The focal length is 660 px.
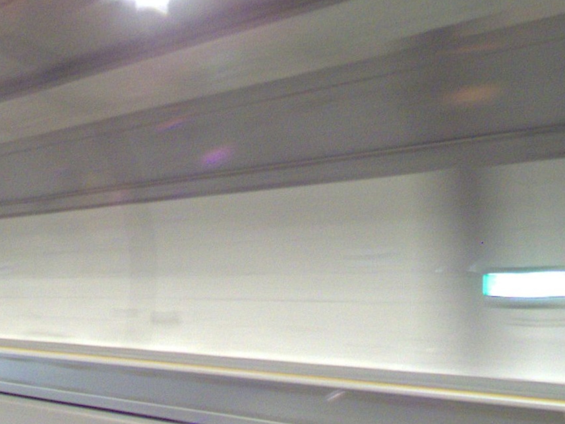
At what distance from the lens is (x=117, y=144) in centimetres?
1290

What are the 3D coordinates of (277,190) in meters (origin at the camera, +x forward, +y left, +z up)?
(11.65, 0.11, 0.36)

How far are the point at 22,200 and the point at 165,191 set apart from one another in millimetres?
4371

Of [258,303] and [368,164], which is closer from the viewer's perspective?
[368,164]

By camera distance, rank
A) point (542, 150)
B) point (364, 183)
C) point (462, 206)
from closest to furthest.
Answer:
point (542, 150), point (462, 206), point (364, 183)

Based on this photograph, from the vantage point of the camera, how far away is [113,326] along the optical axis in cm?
1354

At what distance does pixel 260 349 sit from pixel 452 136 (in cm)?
462

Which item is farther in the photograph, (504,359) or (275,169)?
(275,169)

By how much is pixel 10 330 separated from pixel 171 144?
6.76 m

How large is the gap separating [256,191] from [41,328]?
258 inches

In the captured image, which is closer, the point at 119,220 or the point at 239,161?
the point at 239,161

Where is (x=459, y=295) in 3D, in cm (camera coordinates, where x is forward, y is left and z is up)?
(1019, -256, -121)

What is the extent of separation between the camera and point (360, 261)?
11010 mm

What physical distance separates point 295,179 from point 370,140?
152 centimetres

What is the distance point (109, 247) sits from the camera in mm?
13882

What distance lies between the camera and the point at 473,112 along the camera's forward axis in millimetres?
9836

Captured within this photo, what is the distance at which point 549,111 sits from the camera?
9362mm

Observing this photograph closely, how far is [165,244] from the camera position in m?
13.1

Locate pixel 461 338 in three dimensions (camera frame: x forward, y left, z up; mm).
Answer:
(9989, -2567, -1806)

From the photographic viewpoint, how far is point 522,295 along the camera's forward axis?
32.1 feet

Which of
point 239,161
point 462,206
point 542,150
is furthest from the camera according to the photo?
point 239,161

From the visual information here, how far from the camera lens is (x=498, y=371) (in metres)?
9.59

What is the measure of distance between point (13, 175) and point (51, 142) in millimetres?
1871
